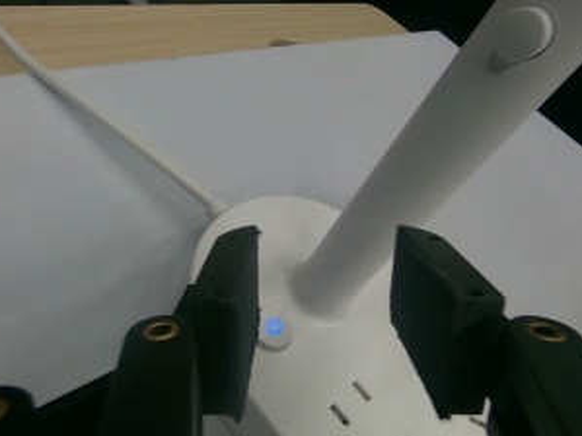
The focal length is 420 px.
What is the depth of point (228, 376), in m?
0.075
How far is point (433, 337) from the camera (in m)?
0.080
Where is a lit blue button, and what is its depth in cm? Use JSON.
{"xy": [273, 327], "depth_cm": 14.6}
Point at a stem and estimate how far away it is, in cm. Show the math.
Position in the image: (421, 154)
Edge pixels: (420, 105), (482, 164)
Size in pixels = sqrt((482 - 420)^2 + (164 - 105)^2) = 86 px
Actual size ≈ 2.1 cm
Depth = focal length * actual size / size in pixels = 420 * 2.1 / 86 = 10.3 cm
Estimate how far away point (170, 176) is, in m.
0.199
